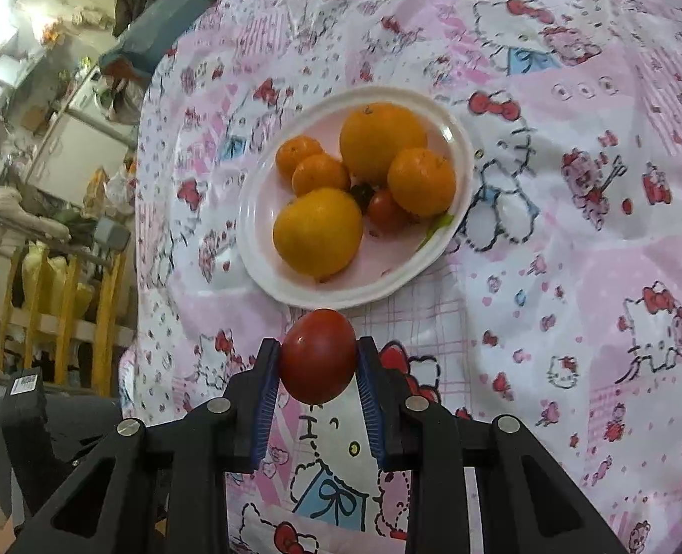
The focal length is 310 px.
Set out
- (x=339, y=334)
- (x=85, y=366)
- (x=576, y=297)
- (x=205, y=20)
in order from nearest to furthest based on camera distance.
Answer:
(x=339, y=334) → (x=576, y=297) → (x=205, y=20) → (x=85, y=366)

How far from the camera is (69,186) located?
1.558 m

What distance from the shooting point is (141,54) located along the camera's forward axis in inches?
13.51

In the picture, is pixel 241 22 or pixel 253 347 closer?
pixel 253 347

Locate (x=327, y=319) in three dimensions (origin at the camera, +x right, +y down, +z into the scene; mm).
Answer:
(-5, 17, 121)

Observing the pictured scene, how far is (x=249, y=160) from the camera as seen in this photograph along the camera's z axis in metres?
0.296

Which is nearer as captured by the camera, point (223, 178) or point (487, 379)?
point (487, 379)

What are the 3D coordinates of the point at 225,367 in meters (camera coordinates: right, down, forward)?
(-0.097, 0.078, 0.243)

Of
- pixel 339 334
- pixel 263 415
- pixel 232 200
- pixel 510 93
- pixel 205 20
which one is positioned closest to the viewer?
pixel 263 415

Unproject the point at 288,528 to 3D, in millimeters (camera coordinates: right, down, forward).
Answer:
(-33, 177, 160)

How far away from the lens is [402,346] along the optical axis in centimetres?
18.3

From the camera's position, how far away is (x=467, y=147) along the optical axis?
0.582 ft

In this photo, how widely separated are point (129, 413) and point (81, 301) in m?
1.604

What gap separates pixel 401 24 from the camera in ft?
0.814

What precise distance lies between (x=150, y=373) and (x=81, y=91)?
9.215 ft

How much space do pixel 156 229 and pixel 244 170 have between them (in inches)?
6.63

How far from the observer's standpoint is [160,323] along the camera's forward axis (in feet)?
0.952

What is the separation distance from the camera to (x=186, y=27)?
423 mm

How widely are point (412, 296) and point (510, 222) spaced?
7.7 cm

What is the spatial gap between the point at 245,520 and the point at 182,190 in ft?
1.139

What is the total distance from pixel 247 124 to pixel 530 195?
30.5cm

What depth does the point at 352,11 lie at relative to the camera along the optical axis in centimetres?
29.2

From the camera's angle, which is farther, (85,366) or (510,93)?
(85,366)
